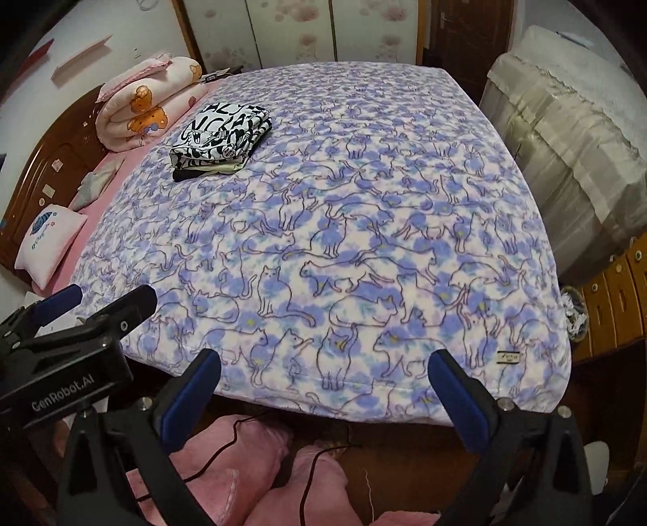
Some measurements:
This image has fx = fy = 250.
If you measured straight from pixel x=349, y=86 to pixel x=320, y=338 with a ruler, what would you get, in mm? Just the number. 1079
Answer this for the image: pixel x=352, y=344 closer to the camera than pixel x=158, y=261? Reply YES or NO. YES.
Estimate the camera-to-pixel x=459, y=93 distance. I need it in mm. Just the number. 772
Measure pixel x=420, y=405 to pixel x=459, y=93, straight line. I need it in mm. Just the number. 1232
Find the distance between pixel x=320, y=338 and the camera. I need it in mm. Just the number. 410
